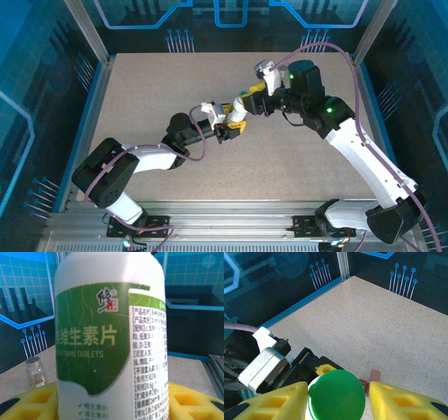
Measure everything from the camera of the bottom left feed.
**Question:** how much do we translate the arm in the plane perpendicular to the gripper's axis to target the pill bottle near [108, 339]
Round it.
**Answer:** 0 cm left, then 5 cm up

